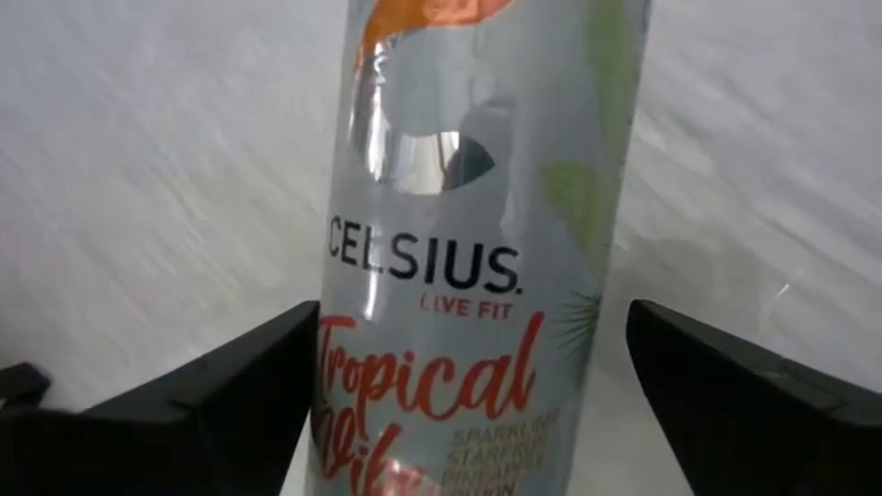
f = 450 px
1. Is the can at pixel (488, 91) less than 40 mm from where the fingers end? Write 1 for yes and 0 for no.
0
